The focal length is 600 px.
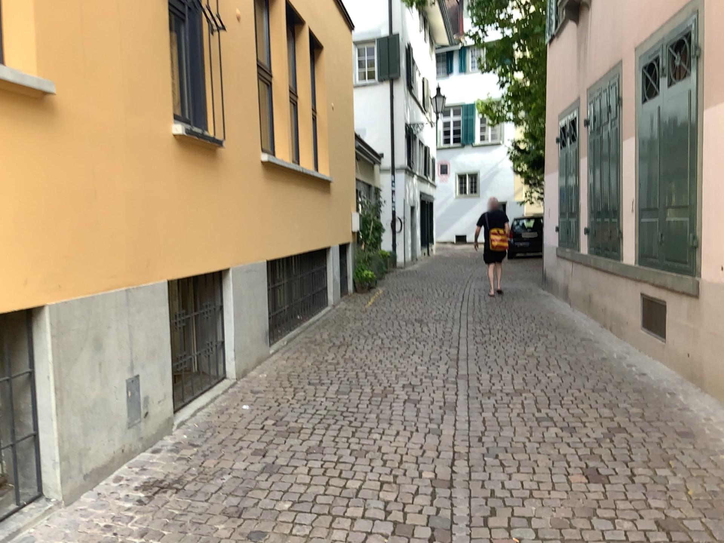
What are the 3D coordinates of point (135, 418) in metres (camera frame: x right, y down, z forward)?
(-1.35, 0.90, 3.69)

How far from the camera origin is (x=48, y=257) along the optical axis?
2.95m

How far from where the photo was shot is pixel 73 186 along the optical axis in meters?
3.14

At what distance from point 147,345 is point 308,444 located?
1209 millimetres

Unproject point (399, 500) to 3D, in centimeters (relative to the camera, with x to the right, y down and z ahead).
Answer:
(22, 119, 313)

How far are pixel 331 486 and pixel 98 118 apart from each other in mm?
2400

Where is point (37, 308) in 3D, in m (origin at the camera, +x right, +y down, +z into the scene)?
(-1.55, 0.18, 2.93)

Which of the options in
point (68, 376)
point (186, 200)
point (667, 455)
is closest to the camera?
point (68, 376)

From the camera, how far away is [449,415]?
443 centimetres

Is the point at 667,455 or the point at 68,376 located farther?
the point at 667,455

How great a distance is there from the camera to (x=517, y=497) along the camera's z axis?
10.3 feet

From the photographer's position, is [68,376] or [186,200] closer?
[68,376]

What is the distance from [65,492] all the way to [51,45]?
225cm

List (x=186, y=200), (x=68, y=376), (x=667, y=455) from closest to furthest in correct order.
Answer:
1. (x=68, y=376)
2. (x=667, y=455)
3. (x=186, y=200)

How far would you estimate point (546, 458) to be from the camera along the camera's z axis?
11.8 feet

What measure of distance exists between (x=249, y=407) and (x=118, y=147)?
7.14ft

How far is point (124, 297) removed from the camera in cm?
359

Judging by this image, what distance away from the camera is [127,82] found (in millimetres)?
3639

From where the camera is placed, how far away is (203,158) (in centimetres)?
472

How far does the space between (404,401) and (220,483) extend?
185 centimetres

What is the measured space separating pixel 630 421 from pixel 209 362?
3174mm

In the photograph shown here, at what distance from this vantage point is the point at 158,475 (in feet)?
11.2
